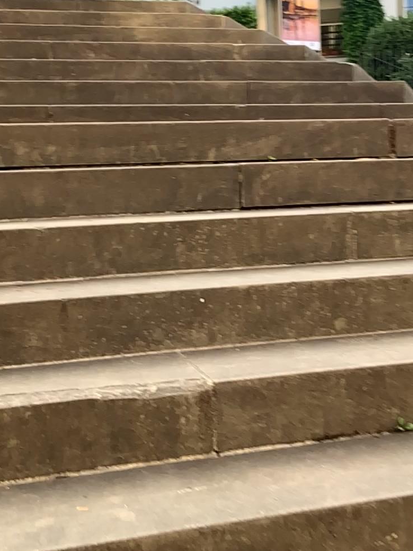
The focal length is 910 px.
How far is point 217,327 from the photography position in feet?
7.44

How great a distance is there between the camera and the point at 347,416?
1.98 m

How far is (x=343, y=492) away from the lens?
1.63 meters

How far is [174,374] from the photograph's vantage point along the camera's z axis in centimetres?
198

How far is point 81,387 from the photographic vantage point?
1.92m

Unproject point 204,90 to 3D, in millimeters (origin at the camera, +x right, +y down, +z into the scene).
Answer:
(-12, -950, 4617)

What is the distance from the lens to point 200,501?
163 cm

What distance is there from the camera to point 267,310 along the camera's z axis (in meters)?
2.31

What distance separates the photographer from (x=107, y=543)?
152 centimetres

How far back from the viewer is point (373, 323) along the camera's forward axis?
225 centimetres
